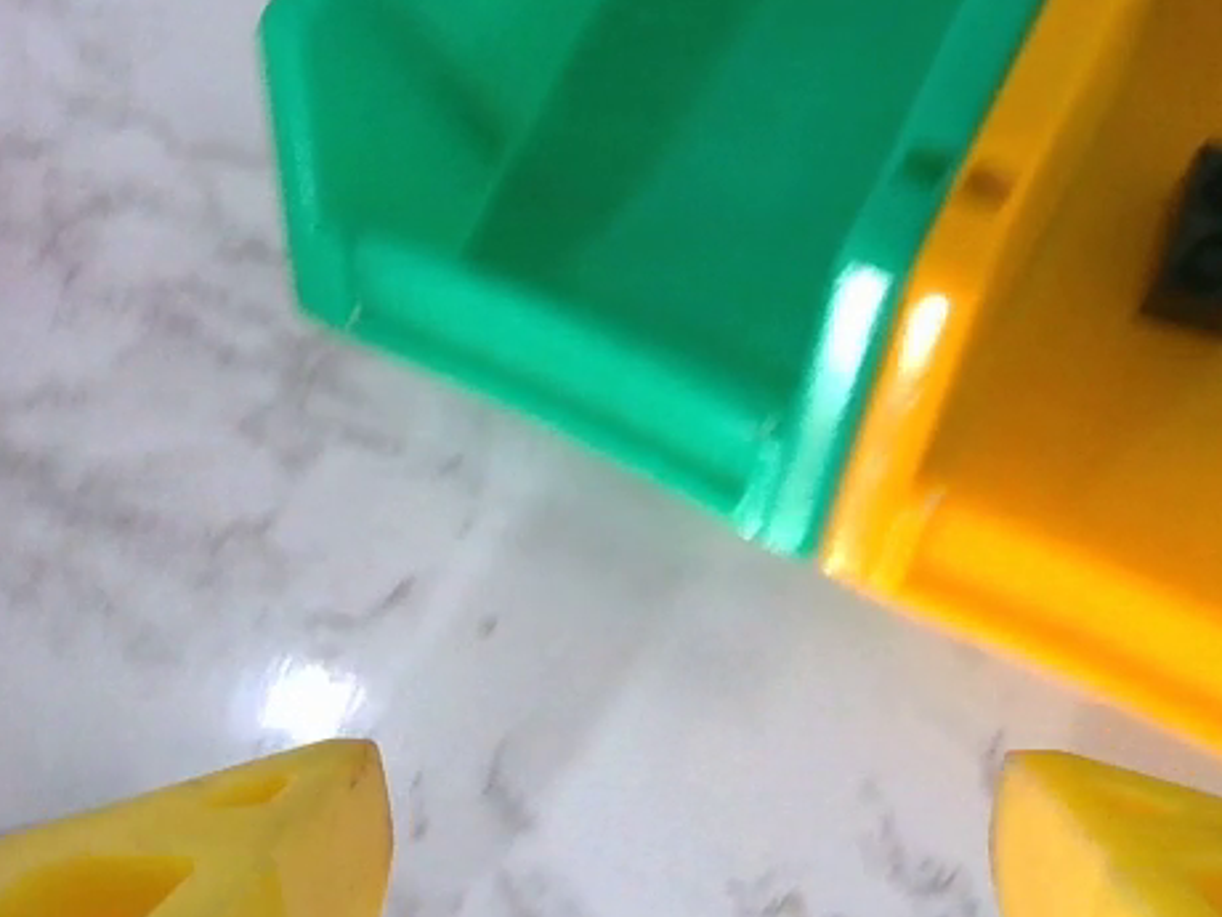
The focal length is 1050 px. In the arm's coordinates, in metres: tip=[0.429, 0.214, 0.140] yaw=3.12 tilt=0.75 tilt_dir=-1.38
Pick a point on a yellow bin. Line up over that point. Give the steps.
Yellow bin: at (1220, 493)
Where the gripper would land: (812, 754)
Gap right in the picture: about 0.081 m
Gap up in the picture: about 0.049 m
Picture right, in the arm's axes = (cos(yaw), sin(yaw)) = (cos(3.12), sin(3.12)) = (-1.000, 0.022)
Picture up, in the arm's axes = (-sin(yaw), cos(yaw)) = (-0.022, -1.000)
Move = gap right * picture right + gap up * picture up = 0.081 * (-1.000, 0.022) + 0.049 * (-0.022, -1.000) = (-0.082, -0.047) m
Target = tip + move = (0.429, 0.214) + (-0.082, -0.047) = (0.347, 0.167) m
Length of the move = sqrt((-0.082)^2 + (-0.047)^2) = 0.095 m
Lined up before the move (within 0.02 m)? 0.095 >= 0.02, so no
